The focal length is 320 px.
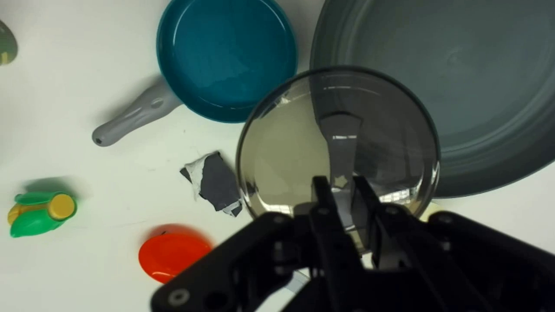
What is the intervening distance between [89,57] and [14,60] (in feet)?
0.23

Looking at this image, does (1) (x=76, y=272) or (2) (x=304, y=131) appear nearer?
(2) (x=304, y=131)

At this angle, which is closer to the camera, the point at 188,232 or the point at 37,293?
the point at 188,232

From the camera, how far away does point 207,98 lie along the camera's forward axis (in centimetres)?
29.9

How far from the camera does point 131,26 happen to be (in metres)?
0.28

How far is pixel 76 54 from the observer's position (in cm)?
28.9

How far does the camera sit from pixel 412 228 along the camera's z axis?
0.11 metres

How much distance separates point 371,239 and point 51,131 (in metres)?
0.34

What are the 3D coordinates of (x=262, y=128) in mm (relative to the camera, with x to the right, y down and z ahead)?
(-9, -16, 177)

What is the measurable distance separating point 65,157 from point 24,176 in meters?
0.06

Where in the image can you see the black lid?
[307,143]

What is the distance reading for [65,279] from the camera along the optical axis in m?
0.44

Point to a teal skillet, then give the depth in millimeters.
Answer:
[228, 56], 281 millimeters

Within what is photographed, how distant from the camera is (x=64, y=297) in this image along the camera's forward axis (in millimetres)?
466

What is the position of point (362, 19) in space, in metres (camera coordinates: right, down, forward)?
(0.070, -0.114, 0.264)

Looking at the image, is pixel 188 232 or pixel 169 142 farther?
pixel 188 232

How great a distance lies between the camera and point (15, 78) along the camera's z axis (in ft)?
0.99

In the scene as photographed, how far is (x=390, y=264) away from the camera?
109 mm

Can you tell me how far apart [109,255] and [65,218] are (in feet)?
0.32
